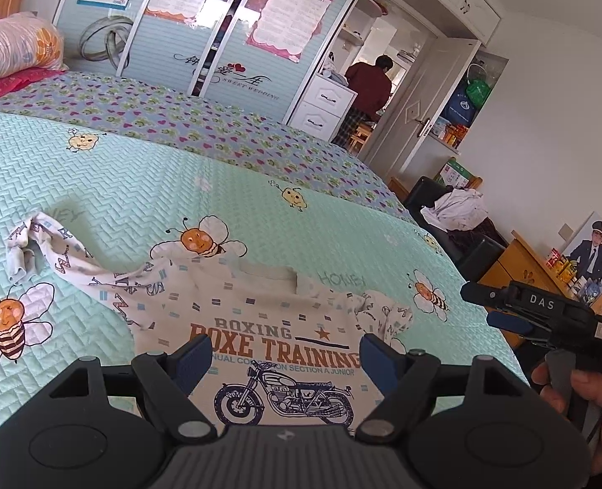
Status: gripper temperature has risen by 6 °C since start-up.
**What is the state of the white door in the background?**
It is open

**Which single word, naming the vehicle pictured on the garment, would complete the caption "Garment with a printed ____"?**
Motorcycle

**What is the distance between the camera and the white printed cotton shirt at (249, 334)?**
0.39 metres.

**How far does the camera sit from pixel (407, 52)?**
4.18 metres.

**What is the direct line distance between pixel (247, 120) and pixel (292, 150)?**
0.26 metres.

**Find the distance between the white printed cotton shirt at (249, 334) and the mint quilted bedspread at (144, 180).**
0.41 metres.

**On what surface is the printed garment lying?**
A mint quilted bedspread

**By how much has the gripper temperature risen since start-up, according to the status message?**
The gripper temperature has risen by 6 °C.

